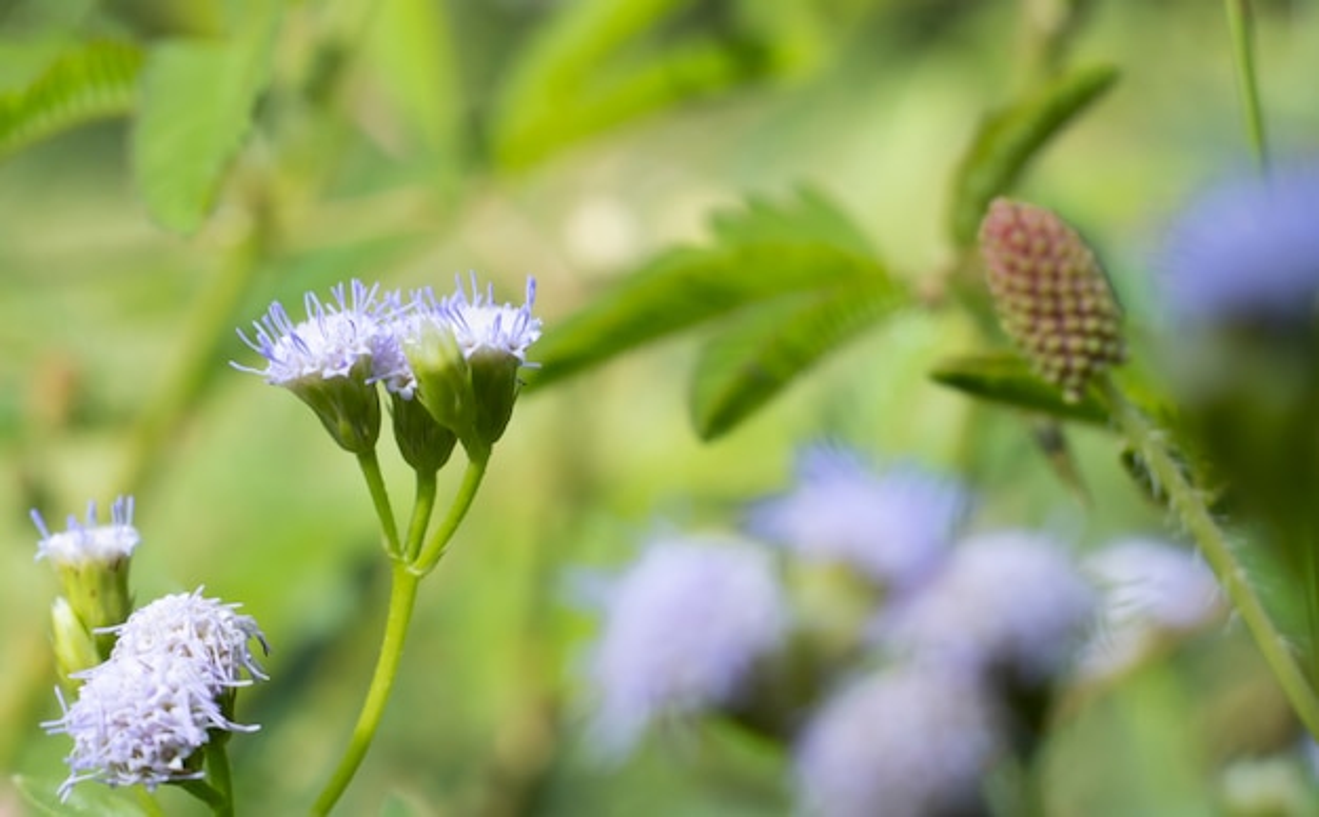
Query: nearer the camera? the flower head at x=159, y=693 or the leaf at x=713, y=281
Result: The flower head
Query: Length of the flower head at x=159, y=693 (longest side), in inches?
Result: Approximately 0.5 in
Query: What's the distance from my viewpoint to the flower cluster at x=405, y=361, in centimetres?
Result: Approximately 14.0 cm
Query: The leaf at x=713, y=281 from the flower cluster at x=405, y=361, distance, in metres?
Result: Approximately 0.035 m
